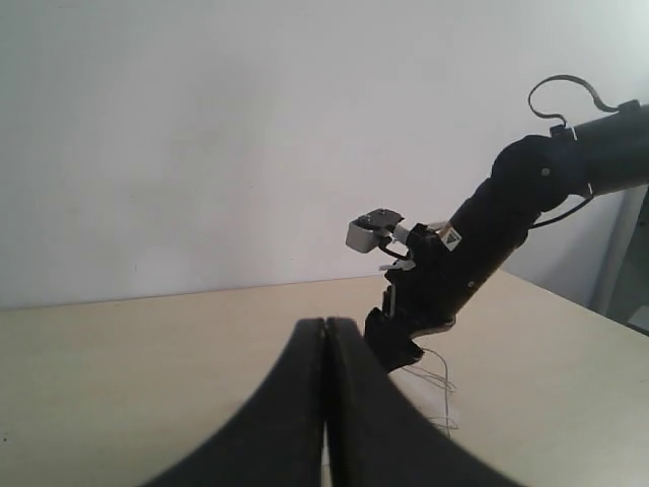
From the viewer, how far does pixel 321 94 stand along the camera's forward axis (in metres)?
0.724

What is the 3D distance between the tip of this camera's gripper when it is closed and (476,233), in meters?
0.323

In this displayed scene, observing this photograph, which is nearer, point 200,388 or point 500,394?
point 200,388

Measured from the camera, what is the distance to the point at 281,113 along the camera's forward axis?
0.699 metres

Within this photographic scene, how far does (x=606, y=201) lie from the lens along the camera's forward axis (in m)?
1.346

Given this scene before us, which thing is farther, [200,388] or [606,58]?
[606,58]

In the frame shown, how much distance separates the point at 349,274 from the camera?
88.2cm

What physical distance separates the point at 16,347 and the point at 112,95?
28.9cm

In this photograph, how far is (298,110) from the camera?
2.335 feet

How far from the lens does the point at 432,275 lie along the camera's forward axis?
0.440m

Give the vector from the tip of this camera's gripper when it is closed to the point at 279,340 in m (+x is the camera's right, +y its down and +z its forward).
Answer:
(-0.056, 0.119, 0.512)

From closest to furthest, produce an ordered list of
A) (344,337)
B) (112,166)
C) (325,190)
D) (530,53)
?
(344,337) → (112,166) → (325,190) → (530,53)

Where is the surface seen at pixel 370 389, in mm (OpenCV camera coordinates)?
(8, 28, 84)

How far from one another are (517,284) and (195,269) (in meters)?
0.683

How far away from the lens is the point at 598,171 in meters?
0.384

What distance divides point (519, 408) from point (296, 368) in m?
0.588

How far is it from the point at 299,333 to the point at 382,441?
1.54 inches

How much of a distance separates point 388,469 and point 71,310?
63.5 centimetres

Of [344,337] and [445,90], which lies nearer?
[344,337]

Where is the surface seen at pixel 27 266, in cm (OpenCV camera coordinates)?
(-34.5, 5.3, 59.1)

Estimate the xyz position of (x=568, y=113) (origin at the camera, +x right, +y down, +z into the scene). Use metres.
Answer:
(0.522, -0.229, 1.068)

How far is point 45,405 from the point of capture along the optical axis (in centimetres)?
44.8

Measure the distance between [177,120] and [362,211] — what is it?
35.1 cm

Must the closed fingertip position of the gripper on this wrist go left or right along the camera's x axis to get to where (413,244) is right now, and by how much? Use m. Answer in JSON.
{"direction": "right", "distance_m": 0.082}

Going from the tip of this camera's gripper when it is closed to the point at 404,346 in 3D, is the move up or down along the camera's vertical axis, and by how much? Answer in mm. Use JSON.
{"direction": "down", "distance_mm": 85}

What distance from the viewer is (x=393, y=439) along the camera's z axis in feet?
0.229

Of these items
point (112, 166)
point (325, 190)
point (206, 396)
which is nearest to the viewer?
point (206, 396)
